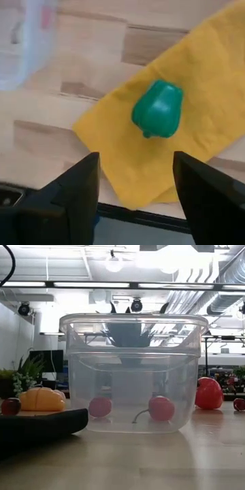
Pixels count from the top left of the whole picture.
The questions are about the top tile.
Pick the nearer of the spot at pixel [242, 198] and the spot at pixel [1, 177].
the spot at pixel [242, 198]
depth from camera for the spot at pixel [115, 63]
Report lengths in millimetres.
242 mm
Farther one, the spot at pixel [131, 106] or the spot at pixel [152, 235]?
the spot at pixel [152, 235]
